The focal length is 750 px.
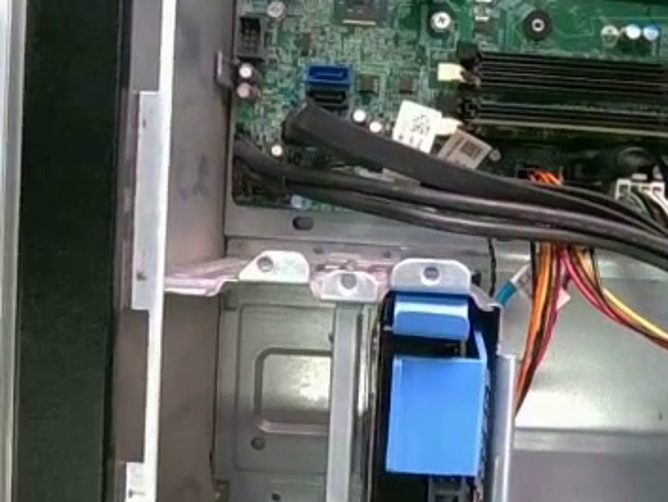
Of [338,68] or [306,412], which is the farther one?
[306,412]

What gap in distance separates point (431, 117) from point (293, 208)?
95 mm

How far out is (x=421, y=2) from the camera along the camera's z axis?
29.8 centimetres

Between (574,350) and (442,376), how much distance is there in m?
0.171

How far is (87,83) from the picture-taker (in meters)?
0.151

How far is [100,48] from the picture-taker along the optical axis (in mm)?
151

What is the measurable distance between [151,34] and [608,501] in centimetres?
26.9

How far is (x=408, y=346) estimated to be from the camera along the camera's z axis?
0.164 metres

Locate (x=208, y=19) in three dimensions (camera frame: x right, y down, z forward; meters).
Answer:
(-0.045, -0.083, 0.277)

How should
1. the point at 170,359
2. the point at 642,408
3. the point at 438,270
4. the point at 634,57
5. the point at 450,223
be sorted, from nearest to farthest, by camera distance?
the point at 438,270 < the point at 450,223 < the point at 170,359 < the point at 634,57 < the point at 642,408

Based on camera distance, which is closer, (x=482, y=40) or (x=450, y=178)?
(x=450, y=178)

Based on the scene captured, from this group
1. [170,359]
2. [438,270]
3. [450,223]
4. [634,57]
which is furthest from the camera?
[634,57]

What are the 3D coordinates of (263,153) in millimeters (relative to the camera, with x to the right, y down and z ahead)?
(-25, -35, 276)

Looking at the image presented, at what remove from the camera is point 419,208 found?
0.232 m

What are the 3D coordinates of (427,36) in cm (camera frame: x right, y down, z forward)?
(3.8, -8.6, 29.8)

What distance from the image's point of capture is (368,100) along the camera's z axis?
0.987 ft

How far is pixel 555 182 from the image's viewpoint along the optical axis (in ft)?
0.851

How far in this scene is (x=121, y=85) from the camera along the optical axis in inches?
5.96

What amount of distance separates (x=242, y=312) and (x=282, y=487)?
77mm

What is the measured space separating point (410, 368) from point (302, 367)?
16.2cm

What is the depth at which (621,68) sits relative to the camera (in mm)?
286

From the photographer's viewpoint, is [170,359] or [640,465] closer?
[170,359]

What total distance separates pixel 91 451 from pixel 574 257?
159 mm
